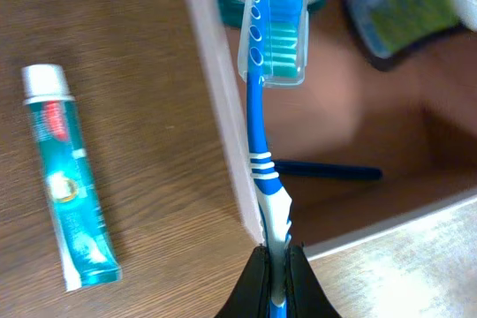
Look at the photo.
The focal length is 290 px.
Which is the more compact object in reality, the toothpaste tube or the white cap at pixel column 43, row 75? -> white cap
To head to the toothpaste tube, should the white cap at pixel column 43, row 75 move down or up in the image? -> down
To sit in the horizontal centre of the image, should the white cap at pixel column 43, row 75 move right or left? -> right
